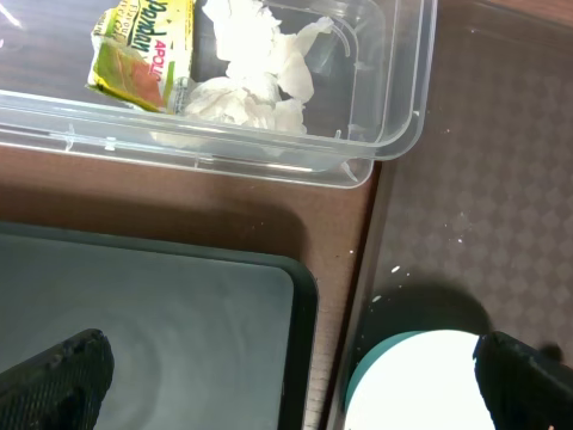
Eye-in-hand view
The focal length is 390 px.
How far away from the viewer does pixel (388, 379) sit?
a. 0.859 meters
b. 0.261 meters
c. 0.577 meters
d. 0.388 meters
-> b
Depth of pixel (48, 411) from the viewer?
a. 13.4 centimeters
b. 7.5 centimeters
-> b
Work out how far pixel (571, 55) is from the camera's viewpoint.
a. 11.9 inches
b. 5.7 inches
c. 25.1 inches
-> a
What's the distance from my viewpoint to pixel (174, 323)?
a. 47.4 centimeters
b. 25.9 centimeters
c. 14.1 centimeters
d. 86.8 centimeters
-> b
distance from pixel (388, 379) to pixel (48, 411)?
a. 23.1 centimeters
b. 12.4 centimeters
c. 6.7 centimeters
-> a
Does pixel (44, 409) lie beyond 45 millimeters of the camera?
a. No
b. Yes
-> b
